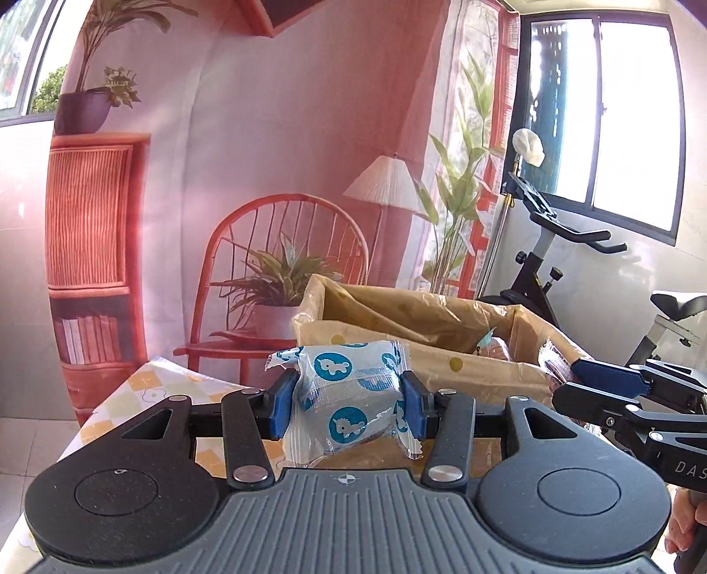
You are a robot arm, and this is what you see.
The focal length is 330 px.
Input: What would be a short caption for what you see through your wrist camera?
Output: Gripper holding a small wrapped packet
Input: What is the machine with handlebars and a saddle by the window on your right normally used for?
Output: Indoor cycling exercise
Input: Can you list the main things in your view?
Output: I see a gripper holding a blue and white packet, an open lined container on a patterned cloth, a printed backdrop, an exercise bike and windows.
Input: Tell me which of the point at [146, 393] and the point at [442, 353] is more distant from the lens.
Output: The point at [146, 393]
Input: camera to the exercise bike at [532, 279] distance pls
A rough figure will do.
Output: About 115 cm
